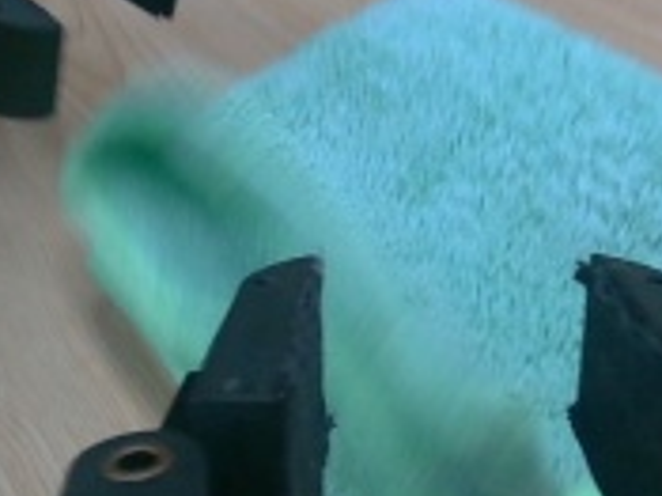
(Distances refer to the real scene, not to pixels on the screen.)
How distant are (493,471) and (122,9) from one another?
226mm

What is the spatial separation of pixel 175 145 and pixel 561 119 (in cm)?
8.7

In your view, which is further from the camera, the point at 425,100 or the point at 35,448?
the point at 425,100

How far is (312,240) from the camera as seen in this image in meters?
0.171

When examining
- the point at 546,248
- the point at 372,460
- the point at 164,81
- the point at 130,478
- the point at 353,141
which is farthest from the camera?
the point at 164,81

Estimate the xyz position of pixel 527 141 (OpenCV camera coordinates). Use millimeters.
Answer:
(45, -24, 184)

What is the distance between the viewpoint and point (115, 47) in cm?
28.0

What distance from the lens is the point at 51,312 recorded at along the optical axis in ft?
0.654

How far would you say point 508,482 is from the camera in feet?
0.438

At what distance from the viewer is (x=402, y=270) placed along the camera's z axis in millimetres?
169

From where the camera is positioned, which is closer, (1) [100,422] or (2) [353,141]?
(1) [100,422]

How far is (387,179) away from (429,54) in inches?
1.56

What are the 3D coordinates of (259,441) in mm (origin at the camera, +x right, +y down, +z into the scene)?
(-6, 17, 73)

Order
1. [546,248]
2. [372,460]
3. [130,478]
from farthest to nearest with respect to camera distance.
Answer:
[546,248], [372,460], [130,478]

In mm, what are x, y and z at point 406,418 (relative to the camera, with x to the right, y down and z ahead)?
(13, 30, 141)

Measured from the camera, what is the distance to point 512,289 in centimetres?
16.2

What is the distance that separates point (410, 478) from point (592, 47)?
0.383 feet

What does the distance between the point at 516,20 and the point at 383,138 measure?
0.049m

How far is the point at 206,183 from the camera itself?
0.602 feet

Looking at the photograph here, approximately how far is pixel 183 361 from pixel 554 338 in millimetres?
74

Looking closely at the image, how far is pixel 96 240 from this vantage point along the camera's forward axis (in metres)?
0.191

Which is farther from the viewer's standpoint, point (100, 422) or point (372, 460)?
point (100, 422)

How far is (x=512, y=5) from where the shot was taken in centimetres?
21.2
